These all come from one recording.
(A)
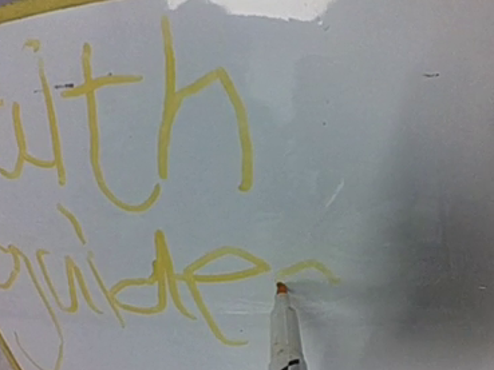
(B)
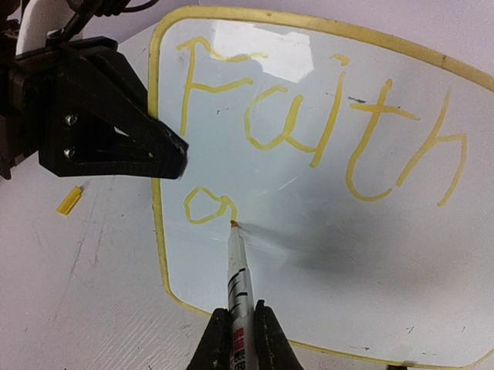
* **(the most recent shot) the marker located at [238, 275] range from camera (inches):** 4.3
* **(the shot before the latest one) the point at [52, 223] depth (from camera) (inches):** 6.6
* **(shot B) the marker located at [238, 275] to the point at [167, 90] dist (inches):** 3.7
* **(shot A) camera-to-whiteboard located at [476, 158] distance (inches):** 4.6
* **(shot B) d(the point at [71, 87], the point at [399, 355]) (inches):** 11.4
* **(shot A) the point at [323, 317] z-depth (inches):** 6.1
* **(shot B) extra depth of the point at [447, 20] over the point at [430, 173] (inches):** 6.8
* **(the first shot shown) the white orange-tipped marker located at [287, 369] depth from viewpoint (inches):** 4.2
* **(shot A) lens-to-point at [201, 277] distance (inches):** 6.3
